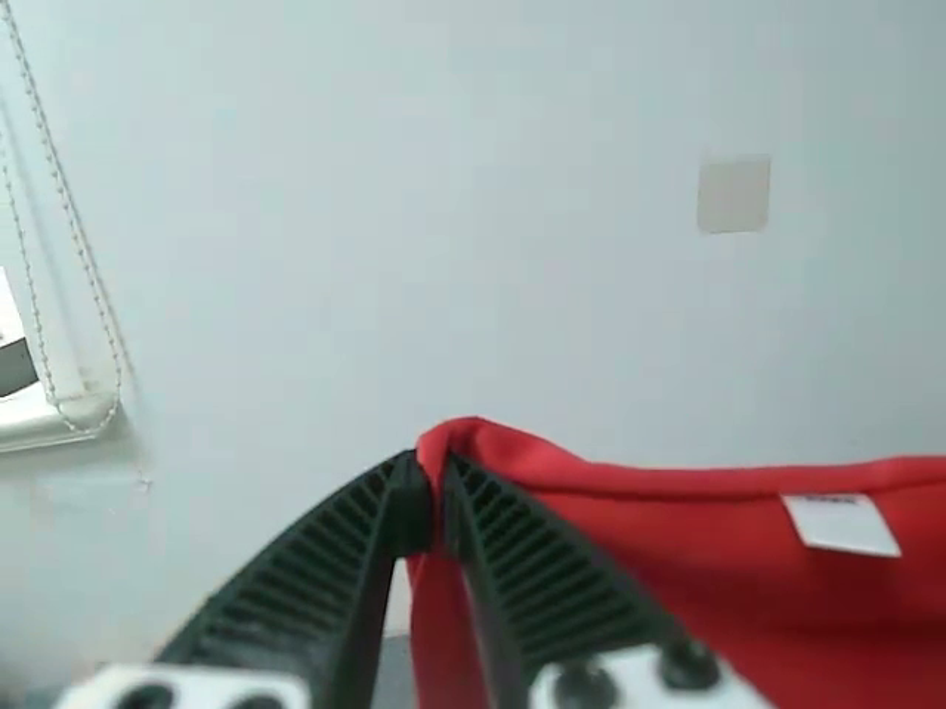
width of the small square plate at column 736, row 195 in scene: 5.8 cm
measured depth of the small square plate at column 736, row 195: 56.0 cm
